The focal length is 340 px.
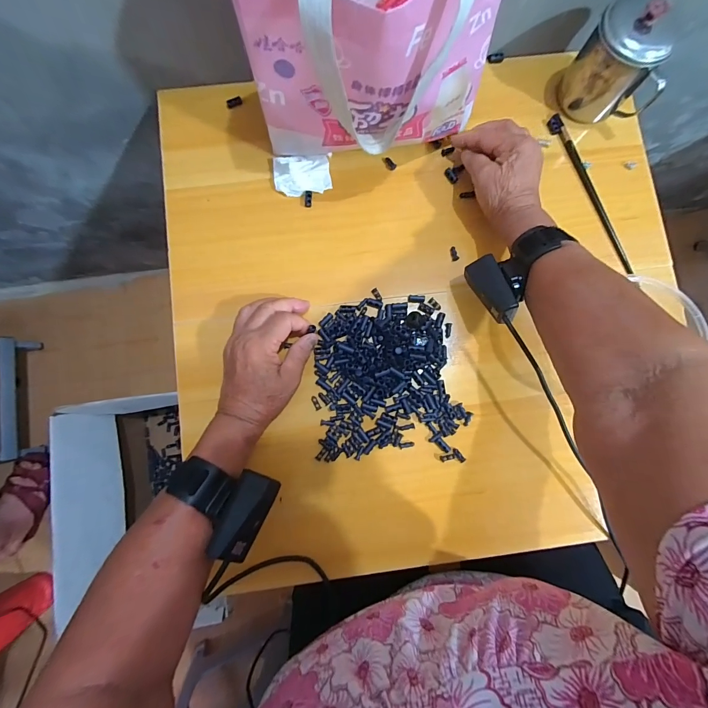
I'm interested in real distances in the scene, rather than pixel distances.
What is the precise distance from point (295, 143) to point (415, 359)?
287 mm

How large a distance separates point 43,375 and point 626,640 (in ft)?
3.846

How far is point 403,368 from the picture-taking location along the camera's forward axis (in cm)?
38.0

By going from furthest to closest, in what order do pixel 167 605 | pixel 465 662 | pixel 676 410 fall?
pixel 167 605 > pixel 465 662 > pixel 676 410

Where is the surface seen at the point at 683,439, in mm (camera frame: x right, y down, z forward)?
(172, 44, 178)

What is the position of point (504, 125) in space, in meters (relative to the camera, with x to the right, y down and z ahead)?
(0.170, -0.258, 0.384)

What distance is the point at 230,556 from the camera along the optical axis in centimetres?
27.3

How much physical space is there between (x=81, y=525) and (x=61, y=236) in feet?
1.897

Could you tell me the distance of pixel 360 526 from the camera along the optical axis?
0.366m

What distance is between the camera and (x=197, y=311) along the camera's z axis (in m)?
0.385

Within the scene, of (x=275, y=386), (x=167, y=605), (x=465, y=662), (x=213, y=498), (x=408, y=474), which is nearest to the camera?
(x=465, y=662)

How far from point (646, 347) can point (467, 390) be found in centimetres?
18.3

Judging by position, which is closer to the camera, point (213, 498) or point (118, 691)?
point (118, 691)

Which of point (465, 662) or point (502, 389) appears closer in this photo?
point (465, 662)

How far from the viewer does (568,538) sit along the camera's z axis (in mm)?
367

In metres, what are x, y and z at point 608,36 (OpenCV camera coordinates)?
(0.265, -0.330, 0.354)

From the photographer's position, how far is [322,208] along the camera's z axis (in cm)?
41.2

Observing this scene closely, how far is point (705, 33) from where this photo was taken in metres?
0.439

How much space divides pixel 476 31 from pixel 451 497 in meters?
0.449

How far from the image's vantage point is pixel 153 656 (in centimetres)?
23.2

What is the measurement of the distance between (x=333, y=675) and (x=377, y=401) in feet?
0.742

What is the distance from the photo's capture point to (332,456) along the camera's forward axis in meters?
0.375

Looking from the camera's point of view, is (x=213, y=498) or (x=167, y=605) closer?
(x=167, y=605)
